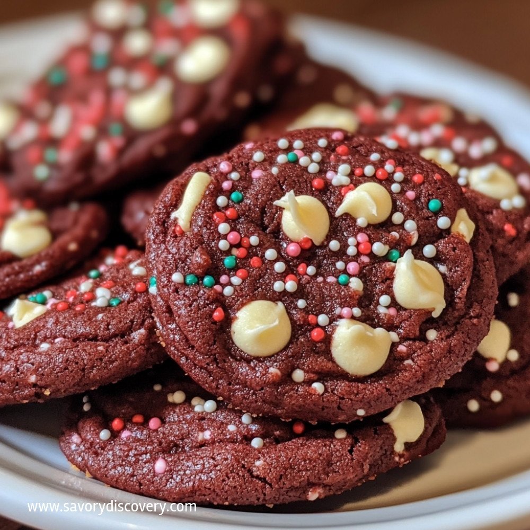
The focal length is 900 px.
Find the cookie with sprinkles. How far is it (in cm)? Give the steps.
Pixel: (232, 445)
Edge pixels: (62, 438), (439, 445)
Span in the image = √((439 - 62)² + (445 - 438)²) = 377 px
True span ≈ 7.3 cm
Depth = focal length · true span / span in the image = 900 · 7.3 / 377 = 17.4 cm
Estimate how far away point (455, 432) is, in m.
0.192
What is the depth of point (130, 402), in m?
0.183
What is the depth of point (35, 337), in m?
0.180
